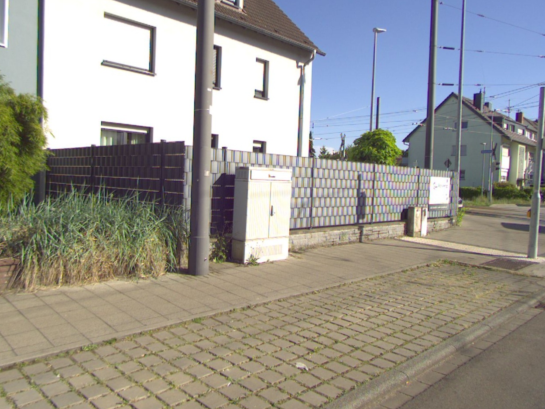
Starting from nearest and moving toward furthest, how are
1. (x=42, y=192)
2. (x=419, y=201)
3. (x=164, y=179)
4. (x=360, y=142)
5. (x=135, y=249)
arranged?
(x=135, y=249), (x=164, y=179), (x=42, y=192), (x=419, y=201), (x=360, y=142)

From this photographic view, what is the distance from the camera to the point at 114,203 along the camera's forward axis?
687cm

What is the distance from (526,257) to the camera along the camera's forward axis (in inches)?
388

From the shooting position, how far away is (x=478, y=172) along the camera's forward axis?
5247cm

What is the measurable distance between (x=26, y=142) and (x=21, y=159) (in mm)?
379

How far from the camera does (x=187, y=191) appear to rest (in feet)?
22.1

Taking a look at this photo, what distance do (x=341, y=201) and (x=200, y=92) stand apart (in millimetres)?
4969

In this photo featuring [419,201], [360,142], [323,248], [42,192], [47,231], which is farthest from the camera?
[360,142]

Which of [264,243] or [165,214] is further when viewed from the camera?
[264,243]

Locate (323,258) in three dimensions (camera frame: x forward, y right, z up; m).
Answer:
(8.06, 0.89, -0.93)

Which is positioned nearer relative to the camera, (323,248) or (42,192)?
(323,248)

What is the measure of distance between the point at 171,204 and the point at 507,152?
53094 mm

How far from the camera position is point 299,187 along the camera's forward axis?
8874 mm

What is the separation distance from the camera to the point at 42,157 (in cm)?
870

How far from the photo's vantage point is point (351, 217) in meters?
10.4

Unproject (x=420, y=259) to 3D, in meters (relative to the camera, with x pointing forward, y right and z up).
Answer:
(8.86, 2.81, -1.01)

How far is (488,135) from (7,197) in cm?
5283

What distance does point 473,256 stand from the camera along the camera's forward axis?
961 cm

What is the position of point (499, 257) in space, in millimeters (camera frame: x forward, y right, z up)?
(9689, 4606, -1040)

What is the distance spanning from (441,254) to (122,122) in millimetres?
8819

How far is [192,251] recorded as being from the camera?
20.4 feet

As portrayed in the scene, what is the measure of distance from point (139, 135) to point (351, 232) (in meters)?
6.96
